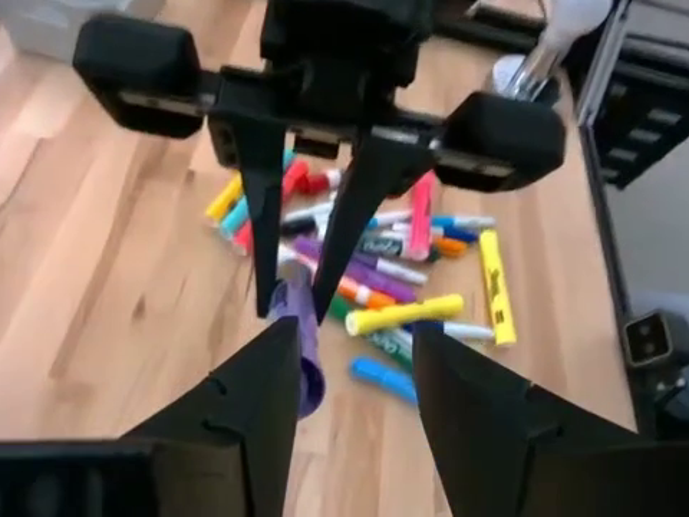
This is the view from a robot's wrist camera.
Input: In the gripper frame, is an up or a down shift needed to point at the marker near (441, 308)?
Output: Down.
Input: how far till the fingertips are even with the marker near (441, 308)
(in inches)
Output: 11.0 in.
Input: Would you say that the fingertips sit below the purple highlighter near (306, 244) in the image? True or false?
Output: True.
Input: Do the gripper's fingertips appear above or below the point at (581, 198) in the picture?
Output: Below.
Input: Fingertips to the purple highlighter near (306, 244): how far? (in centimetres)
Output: 31.8 cm.
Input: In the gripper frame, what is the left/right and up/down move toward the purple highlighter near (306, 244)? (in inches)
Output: 0.7 in to the left, then 2.9 in down.
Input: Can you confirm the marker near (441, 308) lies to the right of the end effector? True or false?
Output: True.
